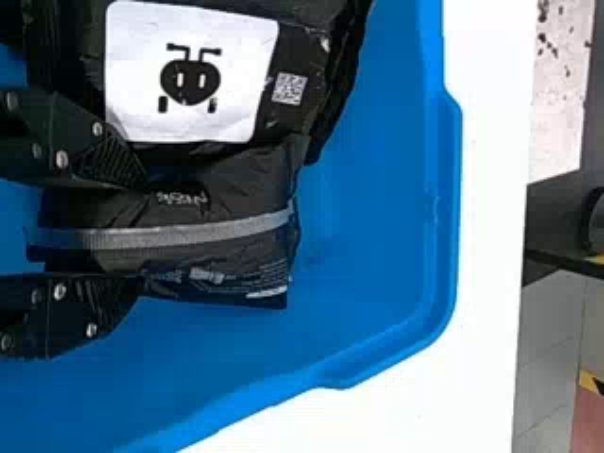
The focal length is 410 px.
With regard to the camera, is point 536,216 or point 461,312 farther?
point 536,216

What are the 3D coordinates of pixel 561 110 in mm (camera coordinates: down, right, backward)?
(-467, 1038, -1705)

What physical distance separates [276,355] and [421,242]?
0.090 metres

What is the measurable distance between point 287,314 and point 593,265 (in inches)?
57.67

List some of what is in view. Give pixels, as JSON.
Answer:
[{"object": "labelled pouch", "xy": [193, 76]}, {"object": "striped pouch", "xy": [231, 248]}]

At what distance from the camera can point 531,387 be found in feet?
6.628

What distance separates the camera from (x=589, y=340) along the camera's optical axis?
7.086 ft

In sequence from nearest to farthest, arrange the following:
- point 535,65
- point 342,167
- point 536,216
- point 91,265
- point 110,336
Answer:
point 91,265
point 110,336
point 342,167
point 535,65
point 536,216

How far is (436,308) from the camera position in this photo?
0.211 metres

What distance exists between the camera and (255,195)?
17.8 centimetres

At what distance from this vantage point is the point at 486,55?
0.291 metres

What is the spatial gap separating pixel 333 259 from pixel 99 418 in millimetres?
146

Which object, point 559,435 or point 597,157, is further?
point 559,435

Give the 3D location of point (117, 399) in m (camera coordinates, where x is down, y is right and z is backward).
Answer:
(0.072, -0.076, -0.163)

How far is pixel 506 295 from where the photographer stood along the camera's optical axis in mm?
363

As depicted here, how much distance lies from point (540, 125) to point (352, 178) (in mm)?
1729

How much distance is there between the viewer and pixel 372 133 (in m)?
0.211

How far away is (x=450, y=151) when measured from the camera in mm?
190
